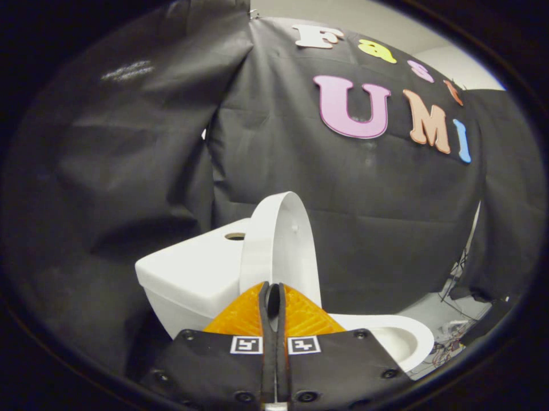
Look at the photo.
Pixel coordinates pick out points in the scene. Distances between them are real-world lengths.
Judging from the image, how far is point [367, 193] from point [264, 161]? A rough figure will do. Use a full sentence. The distance of point [367, 193] from point [264, 161] is about 15 inches.
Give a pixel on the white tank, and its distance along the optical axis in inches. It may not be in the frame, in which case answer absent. [194, 274], 6 inches
